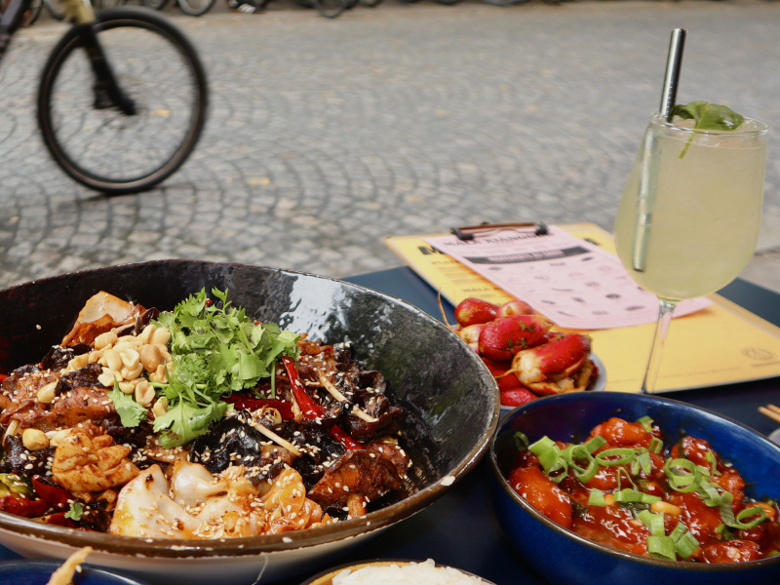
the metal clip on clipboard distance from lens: 90.0 cm
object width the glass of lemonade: 8.1 cm
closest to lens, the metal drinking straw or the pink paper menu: the metal drinking straw
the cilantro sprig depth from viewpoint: 55.6 cm
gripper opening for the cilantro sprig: 6.1 cm
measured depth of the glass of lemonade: 60.3 cm
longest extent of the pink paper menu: 22.6 cm
